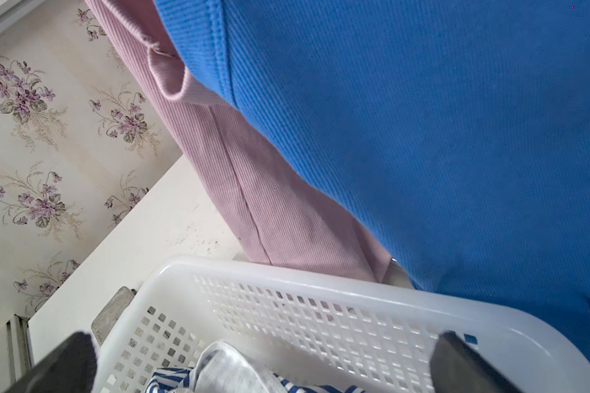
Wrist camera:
the white basket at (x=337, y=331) forward separation from fingertips along the approach axis - 0.12 m
lateral correction for the white basket - Right
